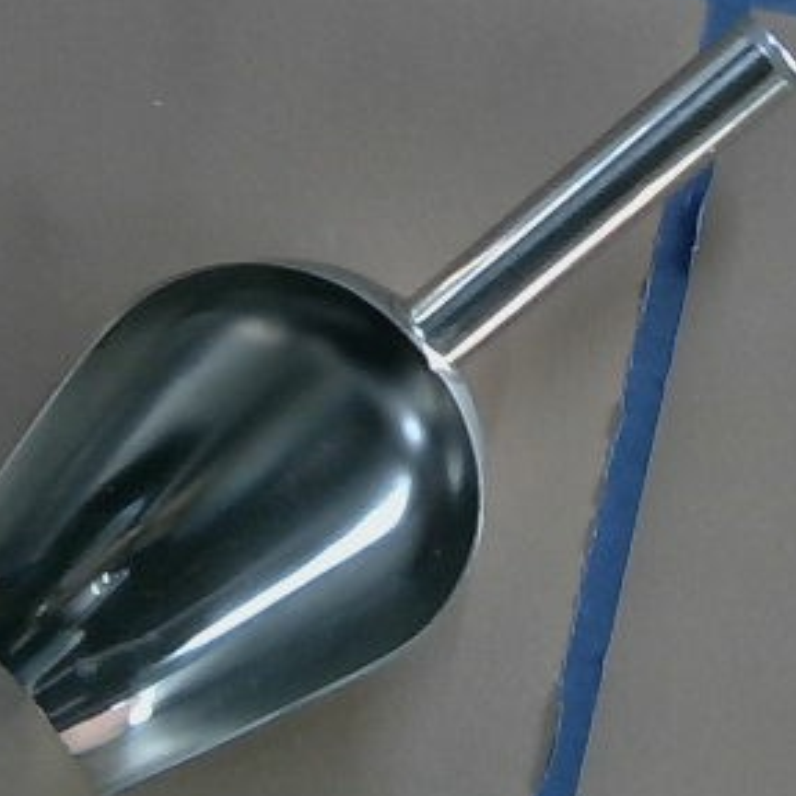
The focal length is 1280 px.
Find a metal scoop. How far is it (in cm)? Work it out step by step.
Pixel: (230, 515)
Opposite edges: (25, 687), (771, 37)
Span in pixels = √((771 − 25)² + (687 − 37)²) = 989 px
Actual span ≈ 23.2 cm
Depth = focal length × actual span / span in pixels = 1280 × 23.2 / 989 = 30.0 cm
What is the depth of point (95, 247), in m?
0.321
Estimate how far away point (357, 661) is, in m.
0.293
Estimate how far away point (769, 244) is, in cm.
31.0
